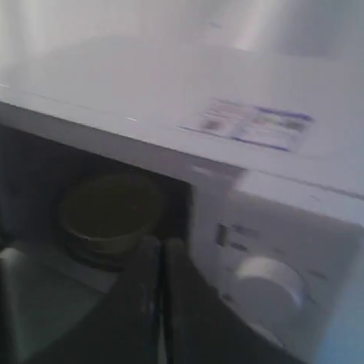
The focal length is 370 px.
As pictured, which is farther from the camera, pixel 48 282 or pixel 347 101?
pixel 48 282

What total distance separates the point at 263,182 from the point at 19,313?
0.350 m

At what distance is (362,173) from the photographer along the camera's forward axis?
240 mm

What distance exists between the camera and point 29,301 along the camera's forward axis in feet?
1.483

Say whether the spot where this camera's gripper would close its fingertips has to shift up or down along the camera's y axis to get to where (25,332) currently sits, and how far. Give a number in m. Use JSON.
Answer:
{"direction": "down", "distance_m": 0.141}

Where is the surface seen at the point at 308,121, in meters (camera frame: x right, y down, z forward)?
(0.098, -0.047, 0.297)

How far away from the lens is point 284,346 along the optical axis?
0.283 metres

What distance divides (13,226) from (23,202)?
0.042 meters

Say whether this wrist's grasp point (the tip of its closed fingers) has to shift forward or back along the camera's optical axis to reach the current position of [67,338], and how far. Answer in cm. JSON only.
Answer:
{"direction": "back", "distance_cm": 5.6}

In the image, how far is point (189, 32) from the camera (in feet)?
1.798

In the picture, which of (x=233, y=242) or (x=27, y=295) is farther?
(x=27, y=295)

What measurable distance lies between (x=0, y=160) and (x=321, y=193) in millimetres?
327

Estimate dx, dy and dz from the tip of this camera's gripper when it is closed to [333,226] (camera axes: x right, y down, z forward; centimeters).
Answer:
(9.0, -0.2, 9.1)

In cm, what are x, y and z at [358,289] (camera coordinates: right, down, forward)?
(21.3, 13.0, 47.7)

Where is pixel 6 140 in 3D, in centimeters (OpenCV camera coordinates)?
(-18.5, -4.4, 38.4)

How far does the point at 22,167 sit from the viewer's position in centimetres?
40.7

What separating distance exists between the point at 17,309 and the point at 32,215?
0.111 meters

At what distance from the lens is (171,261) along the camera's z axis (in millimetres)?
98

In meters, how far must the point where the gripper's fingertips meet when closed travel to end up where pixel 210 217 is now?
0.136

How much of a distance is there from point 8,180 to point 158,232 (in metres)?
0.194

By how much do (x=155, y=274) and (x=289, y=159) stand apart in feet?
0.598

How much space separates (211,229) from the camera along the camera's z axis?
0.854 ft

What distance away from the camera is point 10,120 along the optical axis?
33.8cm

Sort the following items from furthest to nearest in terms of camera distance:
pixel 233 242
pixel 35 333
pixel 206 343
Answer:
pixel 35 333 > pixel 233 242 > pixel 206 343

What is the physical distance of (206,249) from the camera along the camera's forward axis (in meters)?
0.271

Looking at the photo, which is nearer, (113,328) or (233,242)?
(113,328)

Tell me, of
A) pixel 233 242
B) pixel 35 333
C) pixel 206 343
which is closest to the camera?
pixel 206 343
